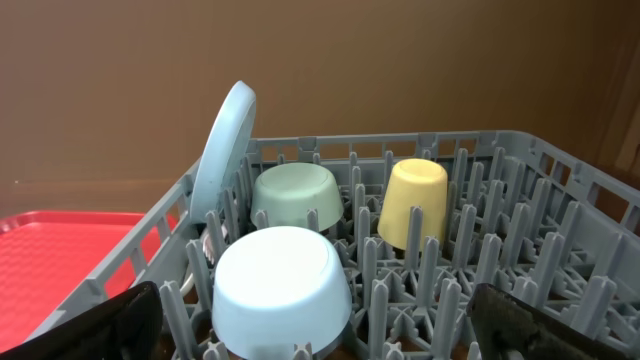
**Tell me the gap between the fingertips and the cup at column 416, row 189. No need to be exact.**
259 mm.

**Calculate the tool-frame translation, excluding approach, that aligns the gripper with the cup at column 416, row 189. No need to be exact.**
Right: 100 mm; down: 76 mm.

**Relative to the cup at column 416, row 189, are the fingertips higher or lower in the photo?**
Lower.

